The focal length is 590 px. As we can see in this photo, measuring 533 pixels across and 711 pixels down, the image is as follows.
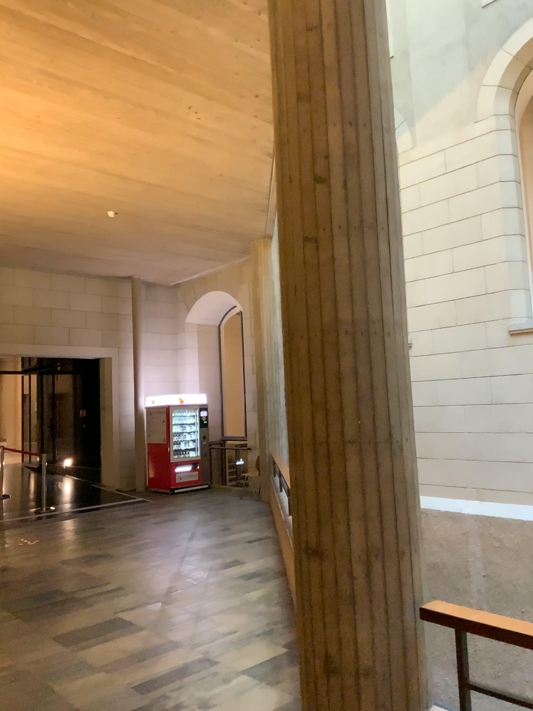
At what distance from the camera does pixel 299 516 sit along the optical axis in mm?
2410

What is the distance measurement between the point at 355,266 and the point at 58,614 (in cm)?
407

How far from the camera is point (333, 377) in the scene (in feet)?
7.67

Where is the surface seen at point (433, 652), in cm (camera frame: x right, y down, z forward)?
(71, 129, 250)

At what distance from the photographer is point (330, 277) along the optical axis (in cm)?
237

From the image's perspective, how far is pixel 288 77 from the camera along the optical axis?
2555 millimetres

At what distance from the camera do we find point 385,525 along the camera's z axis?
7.49 ft

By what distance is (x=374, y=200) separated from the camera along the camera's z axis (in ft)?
7.91

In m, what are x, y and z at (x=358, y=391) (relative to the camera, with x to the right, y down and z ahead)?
(0.36, 0.17, 2.31)

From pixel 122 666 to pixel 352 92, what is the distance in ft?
12.2

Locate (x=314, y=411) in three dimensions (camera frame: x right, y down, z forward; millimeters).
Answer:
(196, 256, 2391)

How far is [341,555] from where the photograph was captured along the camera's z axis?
2.27 metres

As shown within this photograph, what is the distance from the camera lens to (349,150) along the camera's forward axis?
2.41 m

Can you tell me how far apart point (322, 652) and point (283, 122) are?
2.19 metres

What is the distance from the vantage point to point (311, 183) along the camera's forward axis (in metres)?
2.44

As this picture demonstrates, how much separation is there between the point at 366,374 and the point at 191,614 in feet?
10.8

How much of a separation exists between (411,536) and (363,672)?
20.7 inches
